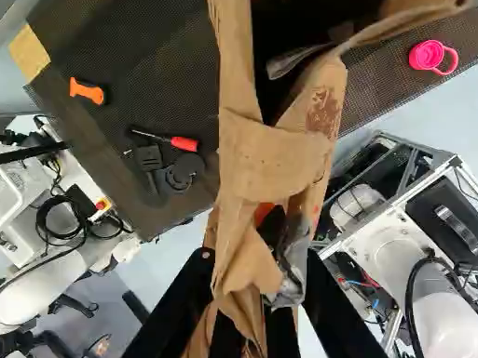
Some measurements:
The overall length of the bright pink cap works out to 0.091 m.
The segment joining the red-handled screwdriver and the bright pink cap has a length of 0.511 m.
